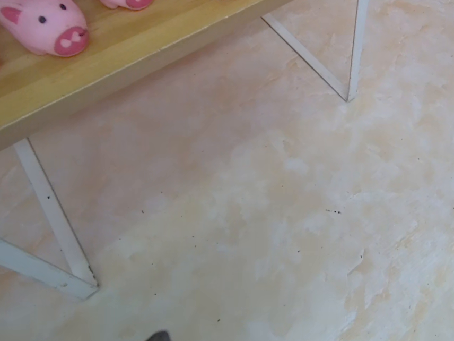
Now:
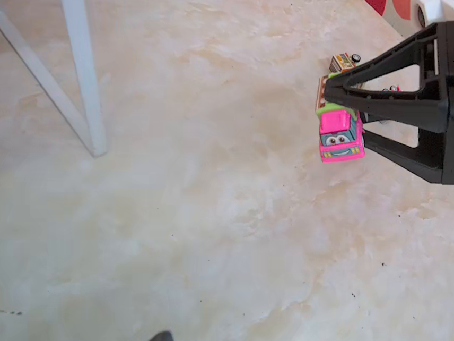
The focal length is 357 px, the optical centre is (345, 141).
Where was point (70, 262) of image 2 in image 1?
[357, 179]
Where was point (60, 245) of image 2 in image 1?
[347, 167]
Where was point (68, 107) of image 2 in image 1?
[318, 65]
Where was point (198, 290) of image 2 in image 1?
[449, 200]
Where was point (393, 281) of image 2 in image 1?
out of view
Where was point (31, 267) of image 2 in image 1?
[335, 182]
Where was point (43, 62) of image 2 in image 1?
[289, 32]
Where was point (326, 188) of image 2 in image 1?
out of view
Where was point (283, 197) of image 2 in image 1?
out of view
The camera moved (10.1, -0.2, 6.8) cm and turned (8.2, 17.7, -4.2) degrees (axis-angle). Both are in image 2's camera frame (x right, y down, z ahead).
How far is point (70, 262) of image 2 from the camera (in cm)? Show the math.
In image 1: (357, 179)
Lens distortion: small, but non-square pixels can throw off triangulation
Estimated depth ≈ 25.7 cm
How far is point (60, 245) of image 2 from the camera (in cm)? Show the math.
In image 1: (347, 167)
Lens distortion: small, but non-square pixels can throw off triangulation
Estimated depth ≈ 26.2 cm
